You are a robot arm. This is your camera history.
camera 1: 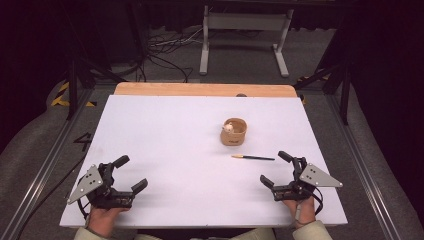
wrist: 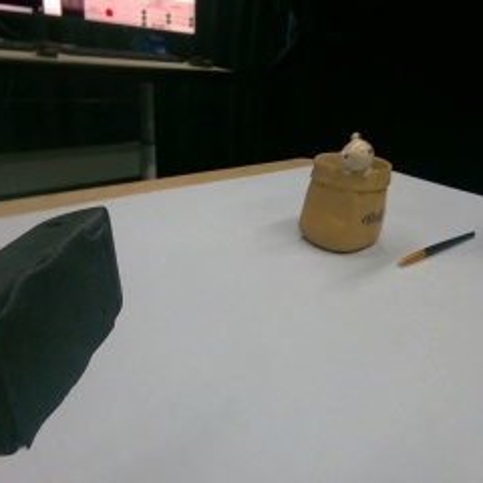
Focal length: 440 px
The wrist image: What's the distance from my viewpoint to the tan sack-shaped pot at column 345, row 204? about 39.1cm
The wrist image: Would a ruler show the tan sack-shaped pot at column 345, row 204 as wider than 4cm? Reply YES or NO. YES
